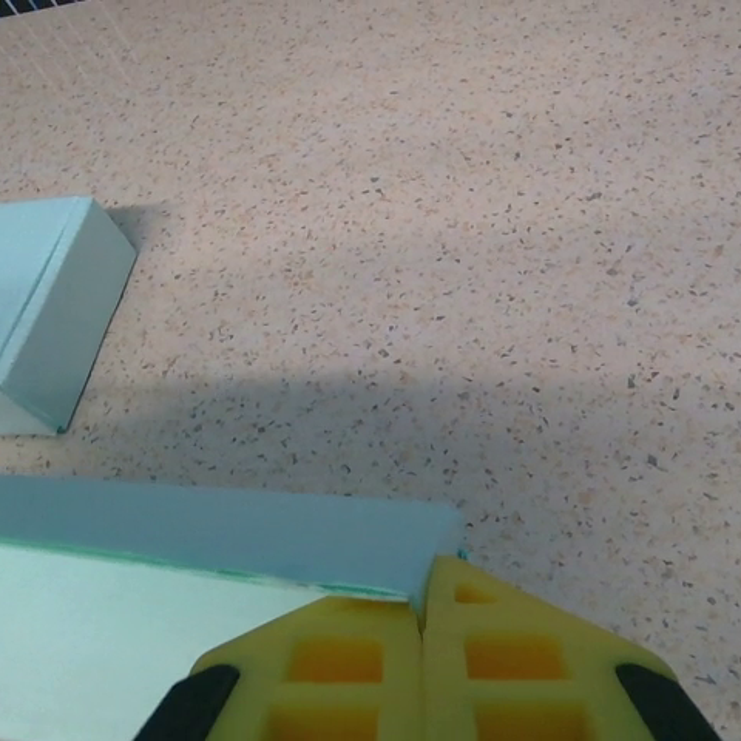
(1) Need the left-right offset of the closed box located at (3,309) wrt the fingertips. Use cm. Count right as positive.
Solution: -17.3
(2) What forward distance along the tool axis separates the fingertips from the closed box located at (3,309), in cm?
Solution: 16.7
